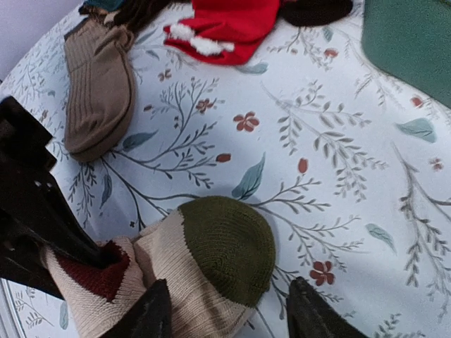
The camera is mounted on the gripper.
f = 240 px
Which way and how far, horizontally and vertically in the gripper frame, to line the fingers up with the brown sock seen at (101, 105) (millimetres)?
Left by 114 mm, up by 56 mm

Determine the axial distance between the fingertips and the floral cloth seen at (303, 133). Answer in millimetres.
77 mm

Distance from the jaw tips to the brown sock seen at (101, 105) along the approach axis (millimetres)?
135 mm

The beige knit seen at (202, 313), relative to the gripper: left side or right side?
Left

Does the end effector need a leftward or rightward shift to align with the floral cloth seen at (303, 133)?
Right

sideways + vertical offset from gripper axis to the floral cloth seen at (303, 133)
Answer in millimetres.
Right by 47 mm, up by 45 mm

